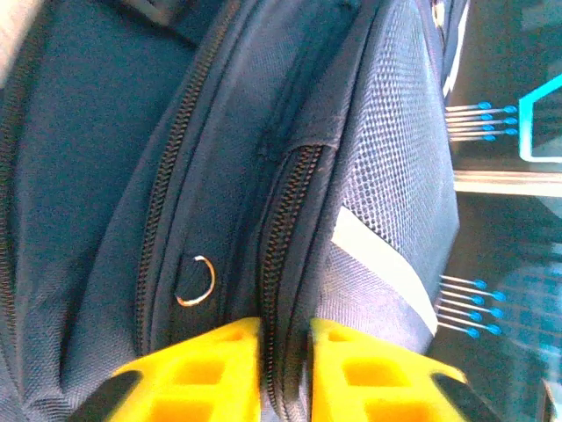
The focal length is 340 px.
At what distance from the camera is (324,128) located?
84 millimetres

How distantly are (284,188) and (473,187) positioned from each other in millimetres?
912

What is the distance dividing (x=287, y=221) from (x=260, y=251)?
11 mm

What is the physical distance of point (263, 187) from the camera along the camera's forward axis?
0.093m

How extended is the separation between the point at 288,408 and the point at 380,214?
64 millimetres

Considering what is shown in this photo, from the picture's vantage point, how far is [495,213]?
82.1 cm

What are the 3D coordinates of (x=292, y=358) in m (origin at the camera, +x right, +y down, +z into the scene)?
(0.003, 0.035, 0.080)

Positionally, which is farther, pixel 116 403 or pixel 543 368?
pixel 543 368

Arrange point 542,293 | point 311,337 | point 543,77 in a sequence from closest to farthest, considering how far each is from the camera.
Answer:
point 311,337 → point 543,77 → point 542,293

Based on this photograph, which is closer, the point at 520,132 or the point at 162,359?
the point at 162,359

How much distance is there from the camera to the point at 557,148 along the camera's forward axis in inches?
26.71

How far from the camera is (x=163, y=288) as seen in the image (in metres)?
0.089

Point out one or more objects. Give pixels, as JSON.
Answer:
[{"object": "backpack", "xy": [97, 176]}, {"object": "small metal ring", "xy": [195, 280]}]

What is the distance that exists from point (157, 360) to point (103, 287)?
4.6 cm

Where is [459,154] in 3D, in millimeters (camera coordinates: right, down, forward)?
(422, -133, 802)

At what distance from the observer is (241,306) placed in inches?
3.55

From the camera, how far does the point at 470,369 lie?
28.89 inches

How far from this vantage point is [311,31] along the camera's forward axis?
98 millimetres
